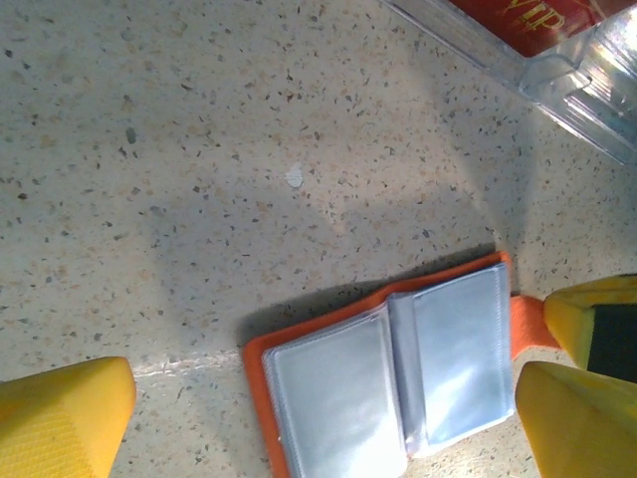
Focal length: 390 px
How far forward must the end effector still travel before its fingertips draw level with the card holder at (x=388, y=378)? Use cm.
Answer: 6.6cm.
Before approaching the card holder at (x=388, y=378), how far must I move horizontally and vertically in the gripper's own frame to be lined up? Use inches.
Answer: Right 1.2in and down 2.7in.
